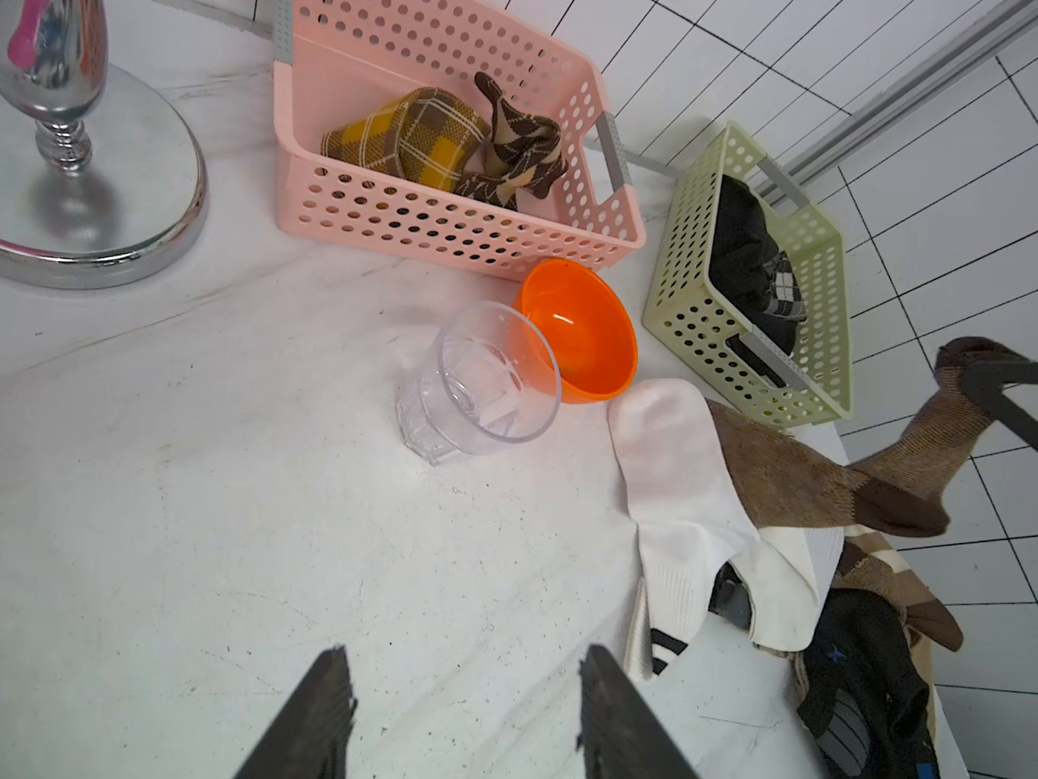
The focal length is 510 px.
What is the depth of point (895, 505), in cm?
31.3
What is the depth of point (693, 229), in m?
0.53
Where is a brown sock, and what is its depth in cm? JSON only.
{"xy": [797, 489], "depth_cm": 37.0}
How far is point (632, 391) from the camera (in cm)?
44.6
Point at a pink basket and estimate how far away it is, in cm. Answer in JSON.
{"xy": [380, 31], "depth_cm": 43.6}
